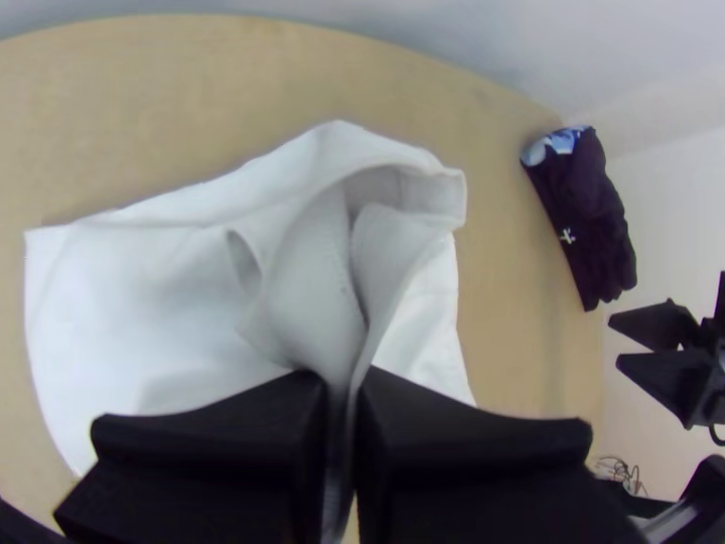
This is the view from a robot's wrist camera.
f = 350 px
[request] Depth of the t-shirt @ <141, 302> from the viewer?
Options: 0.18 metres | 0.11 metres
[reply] 0.18 metres
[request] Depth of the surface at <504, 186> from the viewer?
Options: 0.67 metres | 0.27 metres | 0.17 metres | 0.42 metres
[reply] 0.42 metres
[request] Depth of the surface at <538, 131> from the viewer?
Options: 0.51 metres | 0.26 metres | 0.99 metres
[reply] 0.51 metres
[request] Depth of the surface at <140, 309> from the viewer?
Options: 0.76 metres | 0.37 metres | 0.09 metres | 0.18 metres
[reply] 0.18 metres
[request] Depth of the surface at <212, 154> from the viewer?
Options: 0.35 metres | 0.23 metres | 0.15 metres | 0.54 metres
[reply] 0.23 metres
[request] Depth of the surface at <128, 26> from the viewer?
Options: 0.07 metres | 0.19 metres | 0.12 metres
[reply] 0.19 metres
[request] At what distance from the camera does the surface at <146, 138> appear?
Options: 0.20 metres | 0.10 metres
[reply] 0.20 metres
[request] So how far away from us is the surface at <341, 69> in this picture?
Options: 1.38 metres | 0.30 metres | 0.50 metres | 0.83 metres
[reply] 0.30 metres
